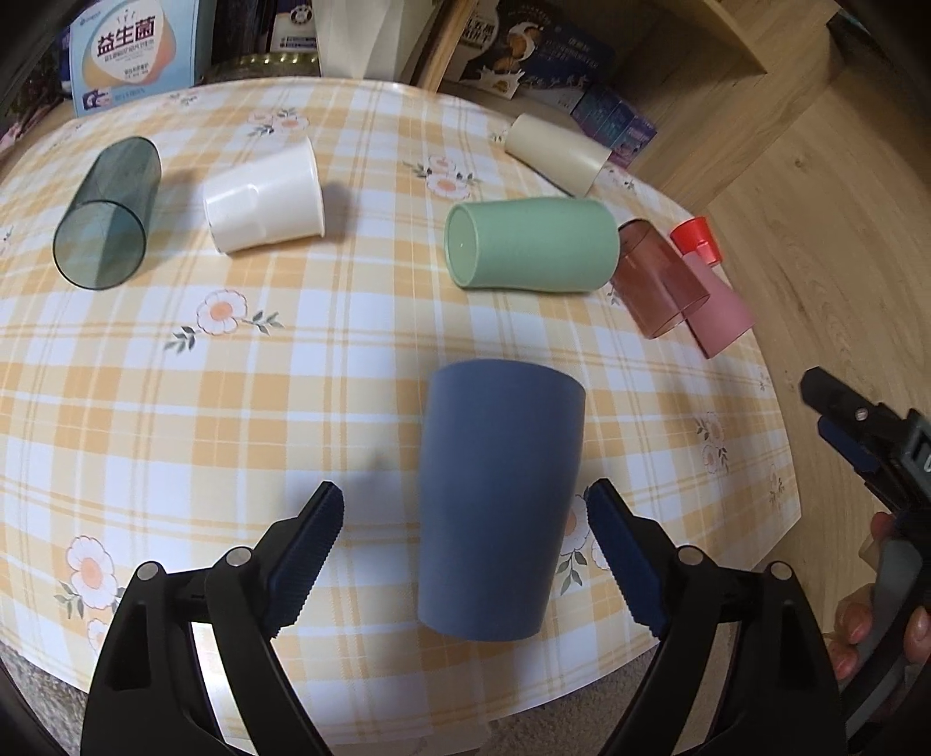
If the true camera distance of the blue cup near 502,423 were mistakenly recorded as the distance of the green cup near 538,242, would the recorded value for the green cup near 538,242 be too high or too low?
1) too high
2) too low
2
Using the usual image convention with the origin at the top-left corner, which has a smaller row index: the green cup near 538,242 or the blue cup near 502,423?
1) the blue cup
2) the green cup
2
